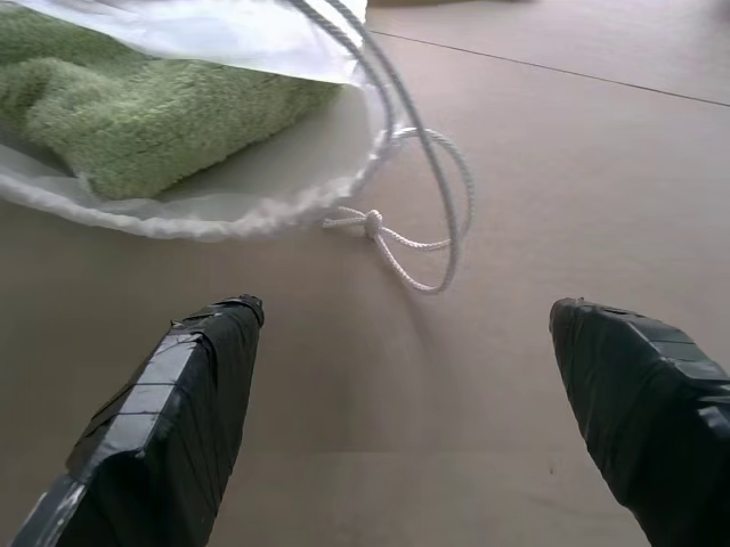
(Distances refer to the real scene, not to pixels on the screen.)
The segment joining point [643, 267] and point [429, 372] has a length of 4.6 in.
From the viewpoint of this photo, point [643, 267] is 7.8 in away.
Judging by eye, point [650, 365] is 2.6 in from the camera.
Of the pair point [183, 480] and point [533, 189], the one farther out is point [533, 189].
